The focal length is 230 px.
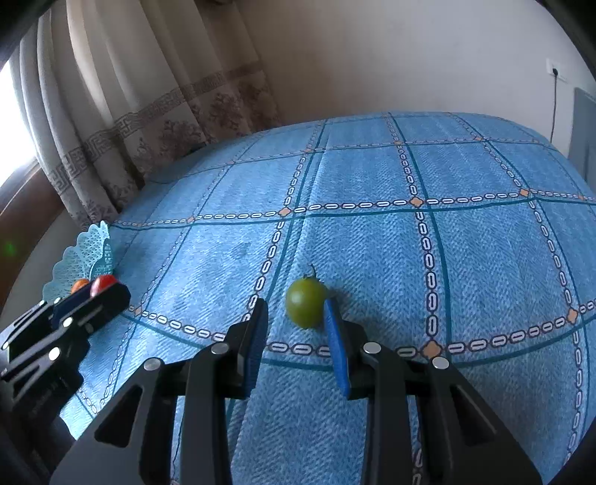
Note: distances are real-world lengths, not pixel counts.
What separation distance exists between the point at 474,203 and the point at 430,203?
0.147 feet

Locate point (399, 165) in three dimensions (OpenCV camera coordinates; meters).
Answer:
(0.113, -0.088, 0.223)

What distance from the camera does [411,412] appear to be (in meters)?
0.085

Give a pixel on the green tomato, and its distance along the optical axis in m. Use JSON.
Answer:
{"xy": [306, 303], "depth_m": 0.130}

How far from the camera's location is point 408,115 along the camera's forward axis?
32.7 centimetres

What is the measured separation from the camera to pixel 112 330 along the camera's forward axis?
17.8cm

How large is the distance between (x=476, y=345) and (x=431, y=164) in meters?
0.193

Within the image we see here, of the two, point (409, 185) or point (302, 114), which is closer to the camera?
point (409, 185)

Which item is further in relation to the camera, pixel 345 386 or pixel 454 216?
pixel 454 216

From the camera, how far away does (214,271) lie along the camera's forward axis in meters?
0.197

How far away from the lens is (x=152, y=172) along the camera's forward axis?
43.2cm

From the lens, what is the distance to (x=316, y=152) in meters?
0.290

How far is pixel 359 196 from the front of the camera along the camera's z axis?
0.209 metres

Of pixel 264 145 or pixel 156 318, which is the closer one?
pixel 156 318

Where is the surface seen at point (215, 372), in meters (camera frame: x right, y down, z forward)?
(-0.027, 0.042, 0.065)

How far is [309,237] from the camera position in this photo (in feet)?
0.631

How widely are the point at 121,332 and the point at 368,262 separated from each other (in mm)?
245

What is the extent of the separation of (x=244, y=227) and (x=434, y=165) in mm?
215
